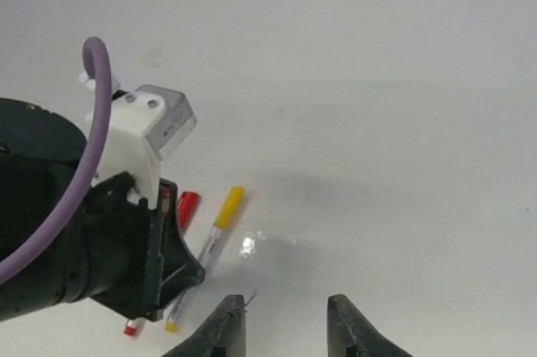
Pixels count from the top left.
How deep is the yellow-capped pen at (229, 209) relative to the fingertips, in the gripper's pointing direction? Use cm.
Around 24.1 cm
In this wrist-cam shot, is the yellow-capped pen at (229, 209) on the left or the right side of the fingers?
Left
